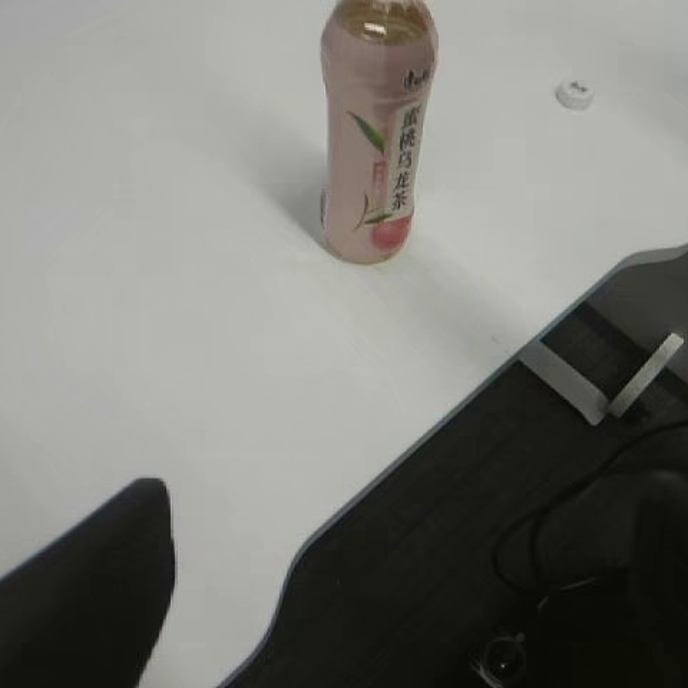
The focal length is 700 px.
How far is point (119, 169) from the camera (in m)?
0.411
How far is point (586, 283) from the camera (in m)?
0.401
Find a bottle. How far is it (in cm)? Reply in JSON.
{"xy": [377, 144], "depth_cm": 32.2}
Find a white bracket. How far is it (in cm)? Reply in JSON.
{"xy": [647, 373], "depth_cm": 107.0}
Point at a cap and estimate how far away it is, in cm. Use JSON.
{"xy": [575, 96], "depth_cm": 48.4}
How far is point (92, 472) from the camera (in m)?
0.311
